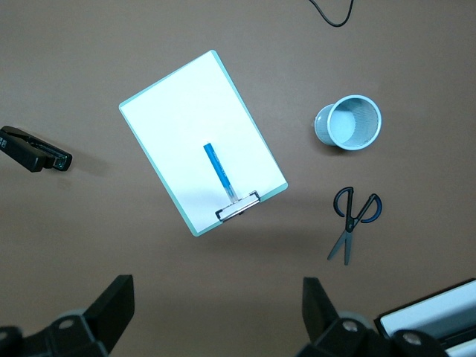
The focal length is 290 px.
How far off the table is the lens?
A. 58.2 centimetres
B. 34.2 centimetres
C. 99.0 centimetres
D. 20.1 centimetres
A
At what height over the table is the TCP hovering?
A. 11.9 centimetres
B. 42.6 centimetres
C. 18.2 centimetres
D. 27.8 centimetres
B
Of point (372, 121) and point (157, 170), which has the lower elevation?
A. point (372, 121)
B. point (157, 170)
B
